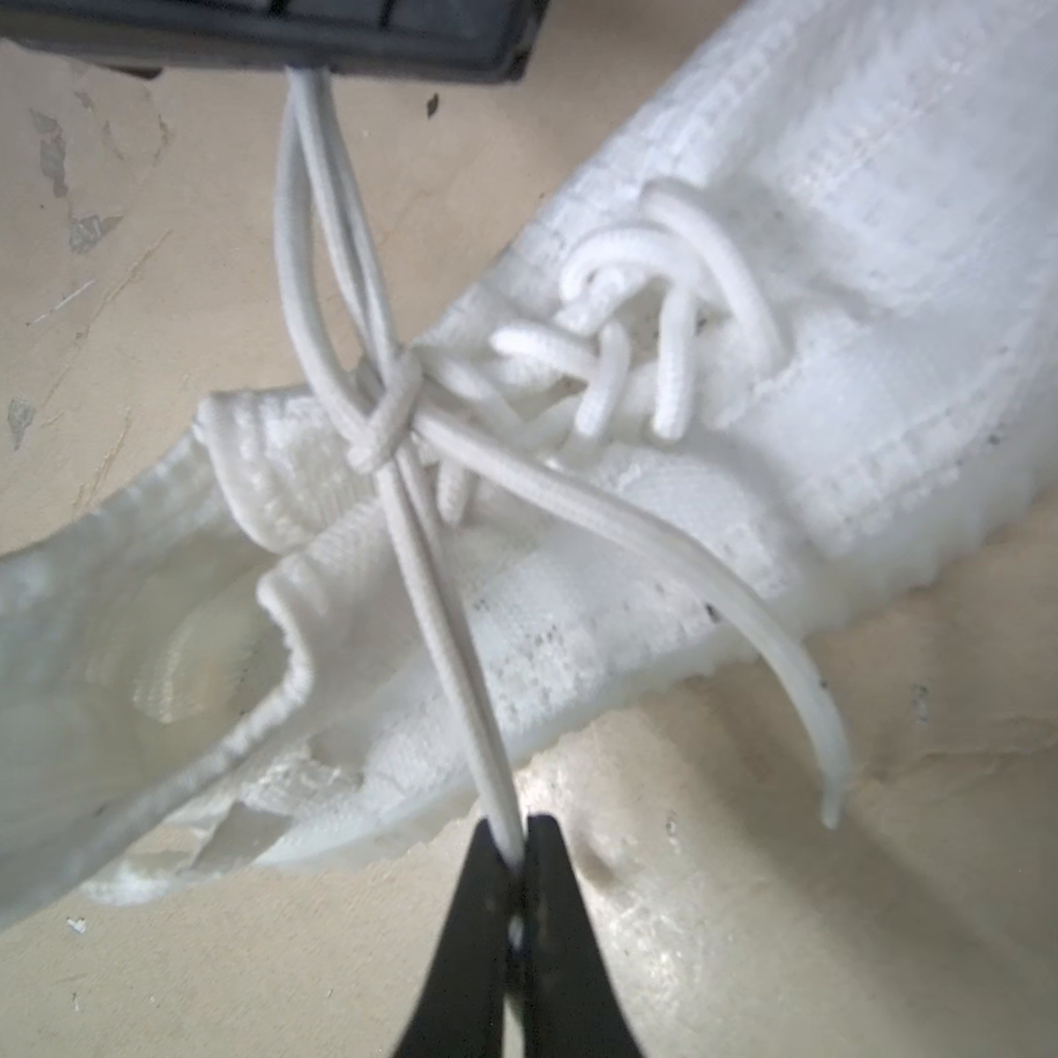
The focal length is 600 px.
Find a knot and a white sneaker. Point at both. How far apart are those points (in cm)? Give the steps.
Knot: pixel (375, 446), depth: about 8.5 cm
White sneaker: pixel (986, 185), depth: about 8.7 cm
Offset in the image plane: about 9.6 cm
Depth offset = 8.7 - 8.5 = 0.2 cm
Straight-line distance = sqrt(offset in the image plane^2 + depth offset^2) = sqrt(9.6^2 + 0.2^2) = 9.6 cm
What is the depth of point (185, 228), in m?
0.19
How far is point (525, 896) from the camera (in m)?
0.08
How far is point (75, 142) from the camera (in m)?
0.22
